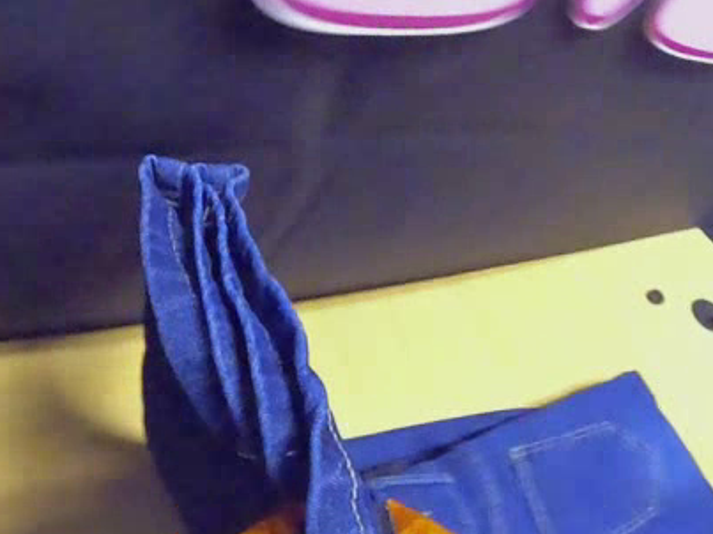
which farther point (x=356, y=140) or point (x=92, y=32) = point (x=356, y=140)
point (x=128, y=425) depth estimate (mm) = 367
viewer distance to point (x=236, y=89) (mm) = 195
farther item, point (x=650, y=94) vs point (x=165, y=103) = point (x=650, y=94)
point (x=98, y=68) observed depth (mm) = 164
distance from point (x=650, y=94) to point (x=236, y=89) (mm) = 236
